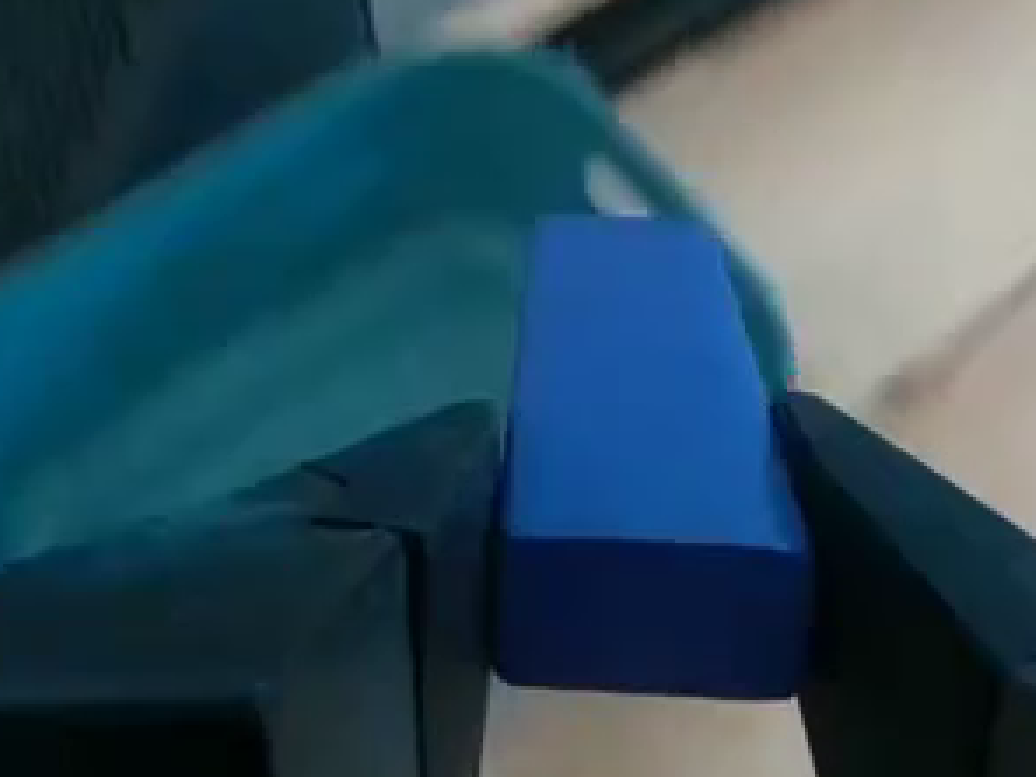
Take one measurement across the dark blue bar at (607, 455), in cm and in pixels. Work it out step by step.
True size ≈ 2.3 cm
Edges: (506, 453), (783, 461)
Size in pixels = √((783 - 506)² + (461 - 453)²) = 277 px
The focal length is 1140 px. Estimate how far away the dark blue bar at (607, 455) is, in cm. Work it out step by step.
Depth = focal length · true size / size in pixels = 1140 · 2.3 / 277 = 9.5 cm
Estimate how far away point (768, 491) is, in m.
0.092
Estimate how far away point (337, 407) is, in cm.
25.2
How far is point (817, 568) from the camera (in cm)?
8.8
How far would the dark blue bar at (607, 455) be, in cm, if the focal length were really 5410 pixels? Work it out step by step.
Depth = focal length · true size / size in pixels = 5410 · 2.3 / 277 = 44.9 cm
